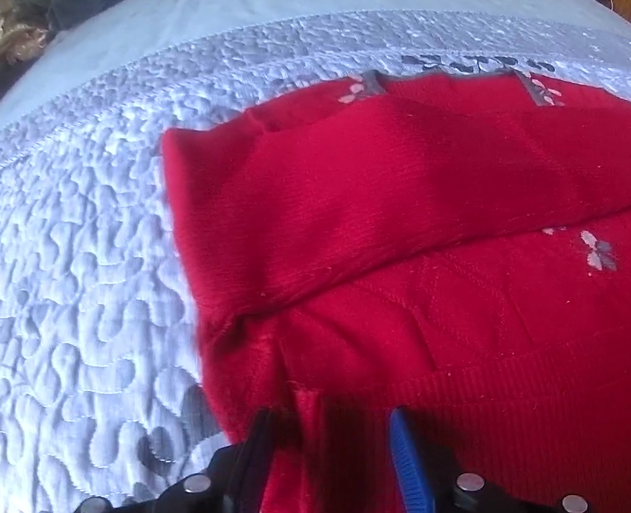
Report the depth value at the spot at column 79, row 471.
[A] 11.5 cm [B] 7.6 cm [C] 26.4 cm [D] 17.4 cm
A
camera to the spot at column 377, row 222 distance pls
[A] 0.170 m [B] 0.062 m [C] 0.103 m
A
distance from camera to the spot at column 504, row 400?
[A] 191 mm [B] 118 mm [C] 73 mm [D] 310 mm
B
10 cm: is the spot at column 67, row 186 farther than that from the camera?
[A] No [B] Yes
B
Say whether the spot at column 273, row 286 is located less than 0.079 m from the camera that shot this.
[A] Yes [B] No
B
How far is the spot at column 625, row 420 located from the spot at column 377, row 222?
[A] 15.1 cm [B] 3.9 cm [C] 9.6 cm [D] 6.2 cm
A
